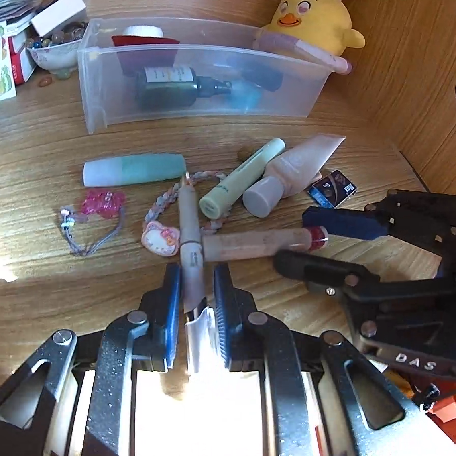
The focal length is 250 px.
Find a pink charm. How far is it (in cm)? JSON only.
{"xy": [102, 202], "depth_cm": 14.9}
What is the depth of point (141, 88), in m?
0.183
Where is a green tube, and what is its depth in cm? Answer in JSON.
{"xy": [239, 182], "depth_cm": 15.9}
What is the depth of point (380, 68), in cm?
27.2
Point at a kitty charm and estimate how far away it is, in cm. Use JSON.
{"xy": [161, 239], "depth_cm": 13.4}
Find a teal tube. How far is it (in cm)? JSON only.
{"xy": [135, 170], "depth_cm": 15.5}
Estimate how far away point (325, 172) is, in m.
0.209
